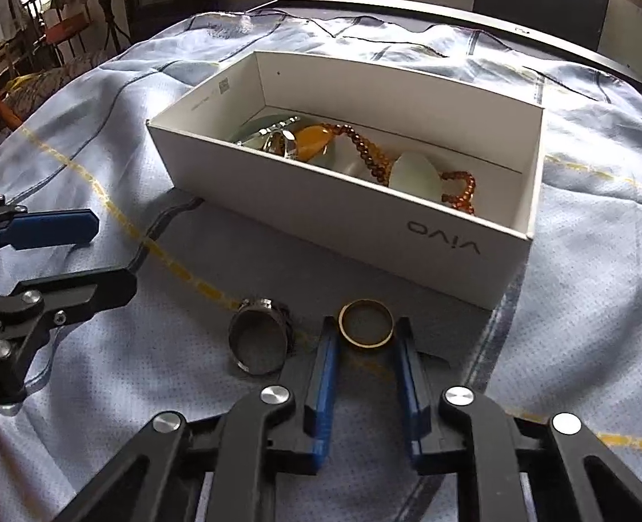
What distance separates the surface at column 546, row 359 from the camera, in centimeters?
It's roughly 11.2 cm from the lens.
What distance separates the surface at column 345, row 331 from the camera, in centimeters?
It's roughly 13.1 cm from the lens.
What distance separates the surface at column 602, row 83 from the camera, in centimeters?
It's roughly 27.4 cm from the lens.
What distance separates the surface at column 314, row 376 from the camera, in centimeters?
It's roughly 9.1 cm from the lens.
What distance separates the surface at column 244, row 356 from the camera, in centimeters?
It's roughly 12.8 cm from the lens.
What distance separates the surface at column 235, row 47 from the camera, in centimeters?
It's roughly 34.5 cm from the lens.
